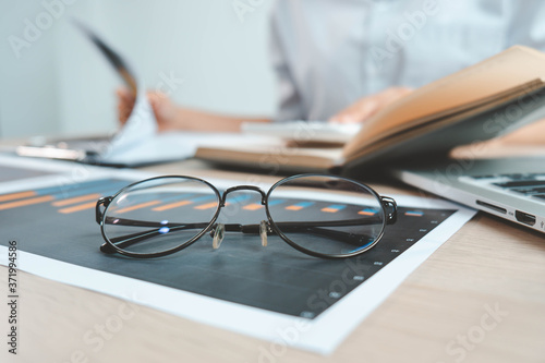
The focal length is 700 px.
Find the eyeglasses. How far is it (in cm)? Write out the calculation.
Position in the image: (283, 205)
Opposite edges: (96, 216), (395, 214)
Size in the image = √((395 − 96)² + (216 − 214)²) = 299 px
Real size ≈ 13.7 cm
Depth = focal length × real size / size in the image = 700 × 13.7 / 299 = 32.1 cm
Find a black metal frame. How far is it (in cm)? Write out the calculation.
Position in the image: (234, 226)
Opposite edges: (99, 224), (396, 213)
Size in the image = √((396 − 99)² + (224 − 213)²) = 297 px
Real size ≈ 13.2 cm
Depth = focal length × real size / size in the image = 700 × 13.2 / 297 = 31.1 cm
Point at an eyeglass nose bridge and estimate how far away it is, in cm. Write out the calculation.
Position in the image: (243, 189)
Opposite edges: (221, 195), (264, 192)
Size in the image = √((264 − 221)² + (195 − 192)²) = 43 px
Real size ≈ 2.0 cm
Depth = focal length × real size / size in the image = 700 × 2.0 / 43 = 32.6 cm
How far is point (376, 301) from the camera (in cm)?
24.7
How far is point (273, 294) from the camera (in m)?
0.250
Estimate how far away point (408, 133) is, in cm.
36.8
